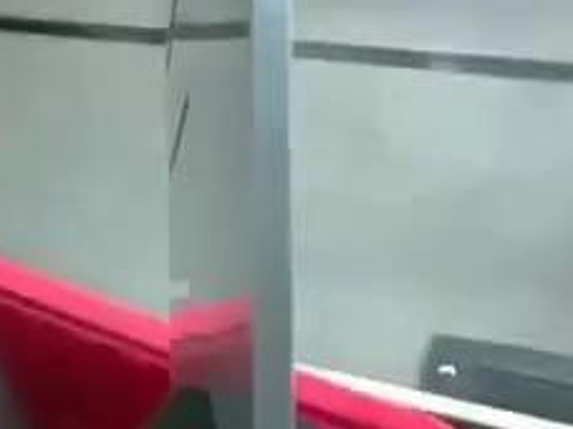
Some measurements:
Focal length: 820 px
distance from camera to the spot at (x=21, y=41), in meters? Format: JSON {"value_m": 2.310}
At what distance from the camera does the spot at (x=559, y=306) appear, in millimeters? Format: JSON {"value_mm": 1607}
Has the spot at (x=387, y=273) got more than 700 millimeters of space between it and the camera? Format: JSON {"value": true}
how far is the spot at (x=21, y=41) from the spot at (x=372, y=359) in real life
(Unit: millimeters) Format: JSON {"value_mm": 1422}
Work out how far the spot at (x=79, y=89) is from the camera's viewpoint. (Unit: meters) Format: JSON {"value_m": 2.144}
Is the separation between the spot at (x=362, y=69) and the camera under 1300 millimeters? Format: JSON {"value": false}
